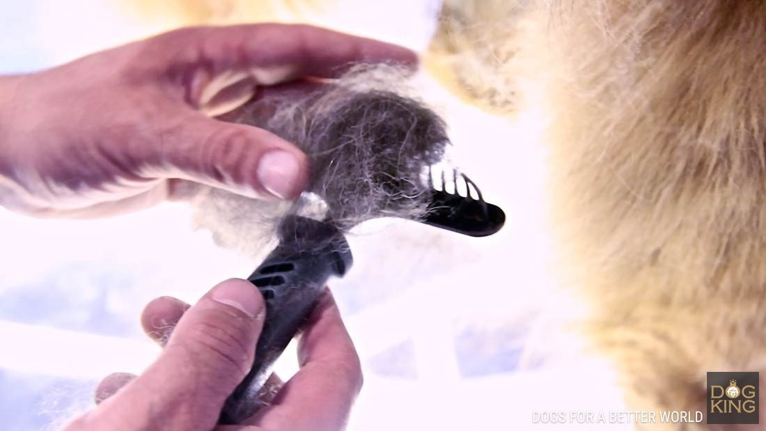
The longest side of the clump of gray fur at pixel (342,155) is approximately 11.0 cm.
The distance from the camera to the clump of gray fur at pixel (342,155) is 30.3 cm.
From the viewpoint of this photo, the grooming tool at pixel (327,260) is 30.7 cm away.
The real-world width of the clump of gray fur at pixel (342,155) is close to 6.2 cm.
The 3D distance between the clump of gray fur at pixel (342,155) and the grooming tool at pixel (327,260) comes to 4.5 cm.
